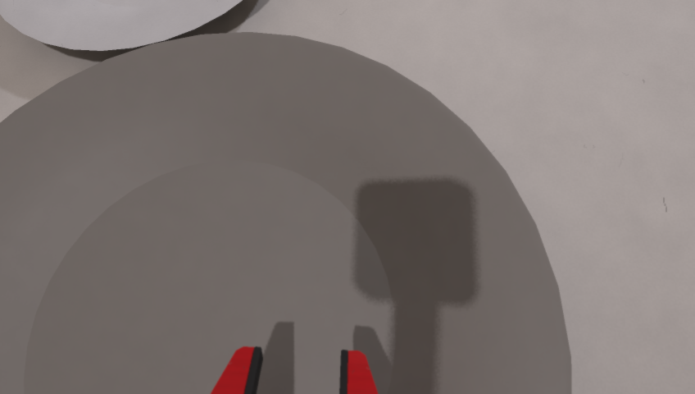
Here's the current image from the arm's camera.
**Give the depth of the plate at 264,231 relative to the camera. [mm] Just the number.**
159

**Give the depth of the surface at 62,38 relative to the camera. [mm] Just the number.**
189

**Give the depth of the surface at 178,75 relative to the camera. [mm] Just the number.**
172

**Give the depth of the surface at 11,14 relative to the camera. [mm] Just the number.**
197

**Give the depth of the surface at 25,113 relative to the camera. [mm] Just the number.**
165

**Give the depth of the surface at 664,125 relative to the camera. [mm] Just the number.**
166

